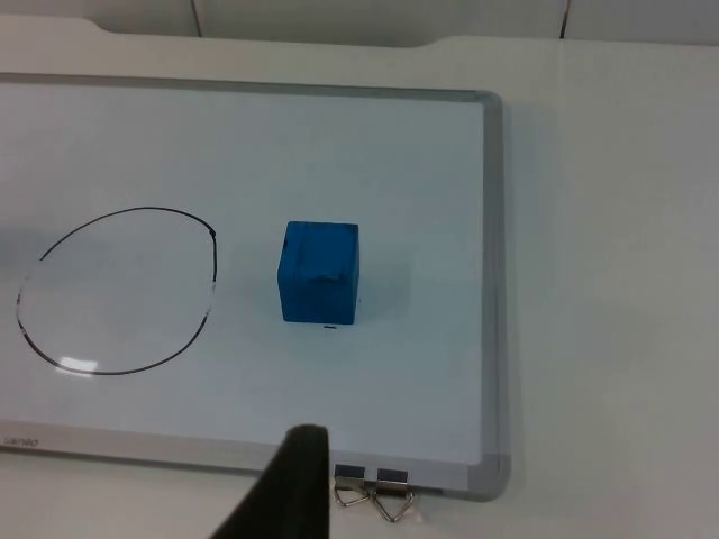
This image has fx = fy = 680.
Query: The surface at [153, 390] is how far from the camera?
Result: 45.0 cm
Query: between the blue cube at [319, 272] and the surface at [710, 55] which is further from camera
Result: The surface at [710, 55]
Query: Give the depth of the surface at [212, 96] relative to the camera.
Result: 66.1 cm
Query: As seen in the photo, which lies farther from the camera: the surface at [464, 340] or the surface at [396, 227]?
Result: The surface at [396, 227]
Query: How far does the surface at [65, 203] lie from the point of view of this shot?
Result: 56.9 cm
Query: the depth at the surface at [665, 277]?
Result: 50.1 cm
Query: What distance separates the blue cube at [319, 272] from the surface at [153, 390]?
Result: 13.4 cm
